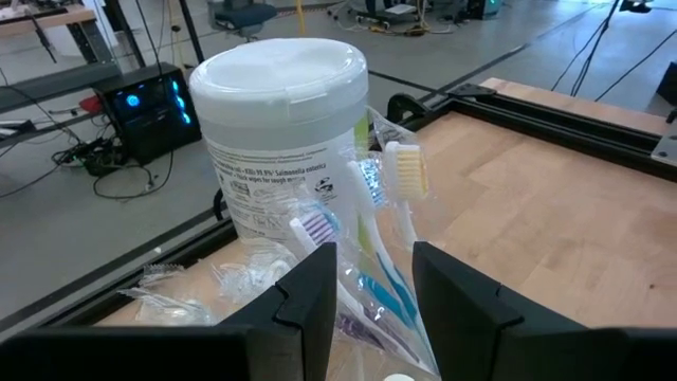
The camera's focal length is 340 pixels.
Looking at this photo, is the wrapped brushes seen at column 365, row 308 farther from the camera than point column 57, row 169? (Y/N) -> N
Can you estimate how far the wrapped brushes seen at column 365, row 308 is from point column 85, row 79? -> 98.3 inches
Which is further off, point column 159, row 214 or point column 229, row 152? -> point column 159, row 214
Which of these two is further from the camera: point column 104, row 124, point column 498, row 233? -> point column 104, row 124
